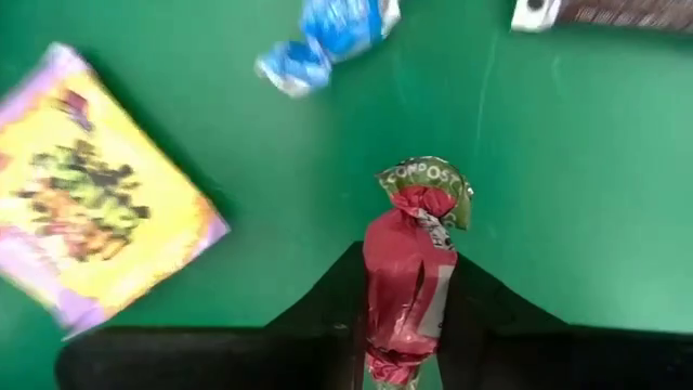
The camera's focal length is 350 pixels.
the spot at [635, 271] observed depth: 0.13 metres
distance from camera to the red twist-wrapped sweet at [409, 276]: 0.08 metres
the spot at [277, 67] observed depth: 0.09 metres
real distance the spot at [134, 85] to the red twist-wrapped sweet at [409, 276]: 0.11 metres
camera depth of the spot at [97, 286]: 0.12 metres
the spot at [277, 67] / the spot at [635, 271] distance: 0.15 metres
